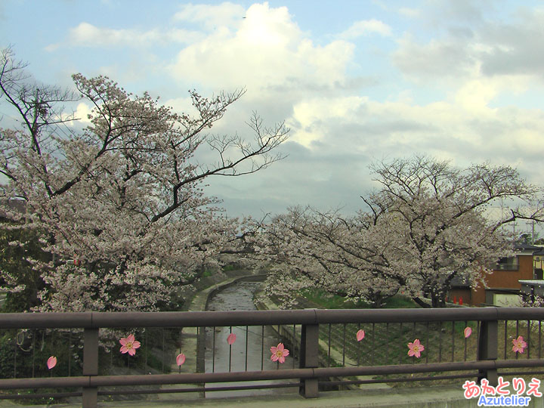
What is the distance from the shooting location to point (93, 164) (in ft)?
37.6

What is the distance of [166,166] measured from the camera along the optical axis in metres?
13.8

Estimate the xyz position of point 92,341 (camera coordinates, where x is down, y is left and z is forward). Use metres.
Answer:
(1.38, 1.80, 4.46)

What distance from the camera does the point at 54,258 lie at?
11.5 meters

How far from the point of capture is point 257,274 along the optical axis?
69938mm

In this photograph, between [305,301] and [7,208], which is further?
[305,301]

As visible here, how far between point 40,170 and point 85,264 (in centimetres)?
271

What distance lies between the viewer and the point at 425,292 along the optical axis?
1630 centimetres

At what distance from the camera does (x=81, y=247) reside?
10727 millimetres

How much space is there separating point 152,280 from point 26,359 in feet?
10.7

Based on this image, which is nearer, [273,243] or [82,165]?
[82,165]

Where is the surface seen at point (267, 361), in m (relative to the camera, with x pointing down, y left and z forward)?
(6.42, 0.20, 18.16)

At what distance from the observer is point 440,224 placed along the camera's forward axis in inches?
621

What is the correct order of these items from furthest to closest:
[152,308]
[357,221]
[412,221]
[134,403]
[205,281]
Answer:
[205,281]
[357,221]
[412,221]
[152,308]
[134,403]

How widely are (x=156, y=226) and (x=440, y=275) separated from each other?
9.93 m

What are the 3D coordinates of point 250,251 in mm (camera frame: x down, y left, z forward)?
(2009, 916, 18969)

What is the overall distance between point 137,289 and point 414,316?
870cm

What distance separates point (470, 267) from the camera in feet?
50.3

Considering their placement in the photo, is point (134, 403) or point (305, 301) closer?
point (134, 403)

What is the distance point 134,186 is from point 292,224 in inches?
268

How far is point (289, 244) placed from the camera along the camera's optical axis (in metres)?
16.7

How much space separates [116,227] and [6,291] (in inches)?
148

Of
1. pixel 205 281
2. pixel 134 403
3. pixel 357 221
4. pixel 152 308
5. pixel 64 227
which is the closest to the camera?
pixel 134 403
